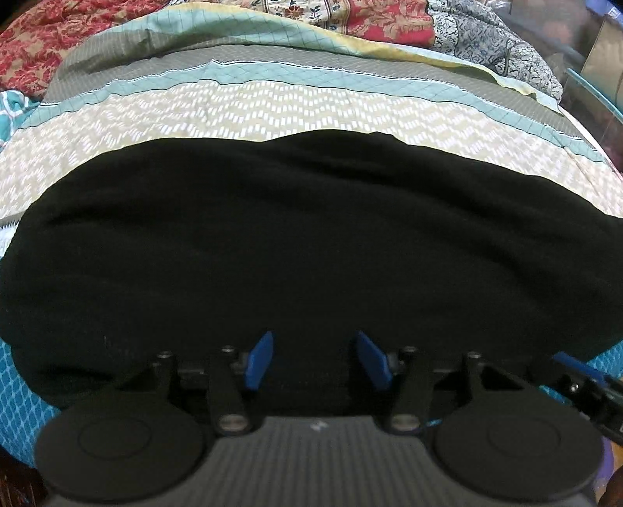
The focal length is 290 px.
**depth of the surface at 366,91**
0.375 metres.

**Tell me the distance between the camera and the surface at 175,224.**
0.172 metres.

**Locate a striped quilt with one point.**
273,100

